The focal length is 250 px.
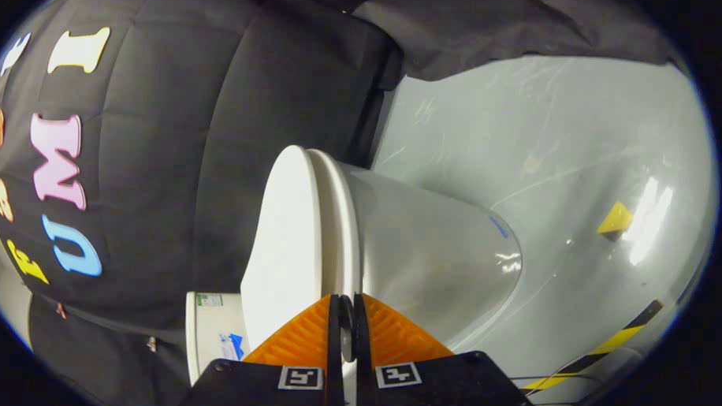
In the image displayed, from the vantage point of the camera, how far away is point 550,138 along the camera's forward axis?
0.273 meters

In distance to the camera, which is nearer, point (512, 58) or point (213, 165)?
point (512, 58)

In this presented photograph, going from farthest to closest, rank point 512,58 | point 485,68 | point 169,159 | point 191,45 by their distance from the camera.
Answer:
1. point 169,159
2. point 191,45
3. point 485,68
4. point 512,58

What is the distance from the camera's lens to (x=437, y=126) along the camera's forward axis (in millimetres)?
491

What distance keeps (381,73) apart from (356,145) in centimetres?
31.0

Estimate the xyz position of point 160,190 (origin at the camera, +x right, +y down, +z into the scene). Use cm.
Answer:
(-65.2, -3.4, 63.7)

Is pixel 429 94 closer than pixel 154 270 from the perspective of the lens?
Yes

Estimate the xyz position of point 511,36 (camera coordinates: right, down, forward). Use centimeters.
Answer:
(28.1, -33.2, 29.2)

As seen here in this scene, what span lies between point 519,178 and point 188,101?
83.4 centimetres

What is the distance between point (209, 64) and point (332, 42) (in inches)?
16.24

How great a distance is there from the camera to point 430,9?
1.385 ft

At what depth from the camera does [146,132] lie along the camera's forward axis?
1.721ft

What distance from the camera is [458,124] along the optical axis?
0.442 metres

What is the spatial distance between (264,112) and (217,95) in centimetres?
16.5

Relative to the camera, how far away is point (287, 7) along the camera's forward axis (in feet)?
1.763

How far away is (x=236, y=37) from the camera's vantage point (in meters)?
0.526

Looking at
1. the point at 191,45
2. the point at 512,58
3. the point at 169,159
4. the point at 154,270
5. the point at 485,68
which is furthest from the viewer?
the point at 154,270

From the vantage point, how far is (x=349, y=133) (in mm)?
896

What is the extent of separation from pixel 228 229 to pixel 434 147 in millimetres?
770

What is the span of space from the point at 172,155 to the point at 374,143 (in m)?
0.689

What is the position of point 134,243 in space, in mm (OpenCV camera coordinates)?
(-835, 195, 645)

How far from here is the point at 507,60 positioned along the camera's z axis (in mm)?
327

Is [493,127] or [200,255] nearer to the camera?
[493,127]
